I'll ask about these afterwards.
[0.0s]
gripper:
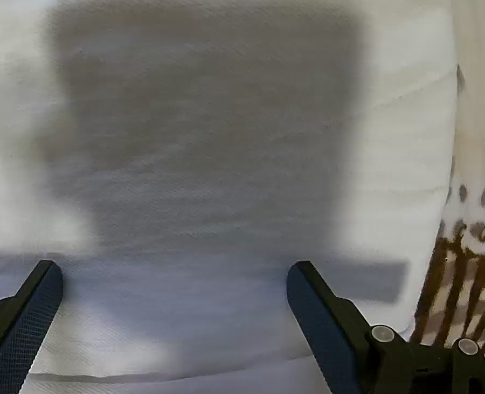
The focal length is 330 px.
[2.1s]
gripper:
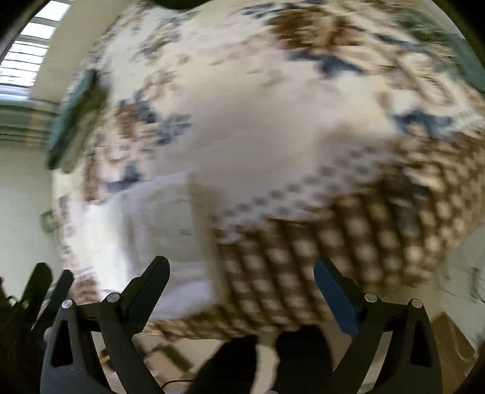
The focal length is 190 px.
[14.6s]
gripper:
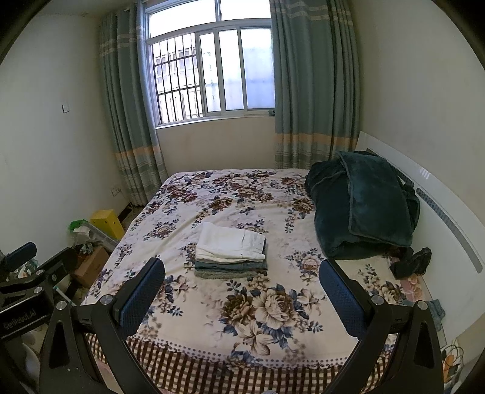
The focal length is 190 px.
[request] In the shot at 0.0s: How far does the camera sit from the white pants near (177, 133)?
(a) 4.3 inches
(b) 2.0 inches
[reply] a
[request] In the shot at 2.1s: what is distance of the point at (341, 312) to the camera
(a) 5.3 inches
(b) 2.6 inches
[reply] b
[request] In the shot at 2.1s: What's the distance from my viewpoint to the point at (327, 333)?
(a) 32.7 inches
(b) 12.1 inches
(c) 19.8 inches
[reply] c
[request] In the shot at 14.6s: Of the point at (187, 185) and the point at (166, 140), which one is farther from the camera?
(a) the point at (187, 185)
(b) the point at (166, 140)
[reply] b
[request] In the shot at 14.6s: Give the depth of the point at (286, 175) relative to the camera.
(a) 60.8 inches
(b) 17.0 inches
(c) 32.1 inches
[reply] a
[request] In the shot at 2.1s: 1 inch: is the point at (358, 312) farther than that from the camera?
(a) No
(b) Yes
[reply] b
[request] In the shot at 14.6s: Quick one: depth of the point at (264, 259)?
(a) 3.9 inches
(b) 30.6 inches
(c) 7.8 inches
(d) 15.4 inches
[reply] b
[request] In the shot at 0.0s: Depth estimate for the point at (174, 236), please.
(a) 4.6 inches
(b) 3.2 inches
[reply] a
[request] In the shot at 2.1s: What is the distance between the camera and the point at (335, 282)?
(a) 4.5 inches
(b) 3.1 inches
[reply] b
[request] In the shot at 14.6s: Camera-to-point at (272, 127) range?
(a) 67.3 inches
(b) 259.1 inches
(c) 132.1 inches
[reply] a
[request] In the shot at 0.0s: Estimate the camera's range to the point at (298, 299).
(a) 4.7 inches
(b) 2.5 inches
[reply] a
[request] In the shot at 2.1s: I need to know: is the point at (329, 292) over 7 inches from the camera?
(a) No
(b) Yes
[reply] a
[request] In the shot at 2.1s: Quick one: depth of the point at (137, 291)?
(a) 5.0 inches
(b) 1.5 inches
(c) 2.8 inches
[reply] c
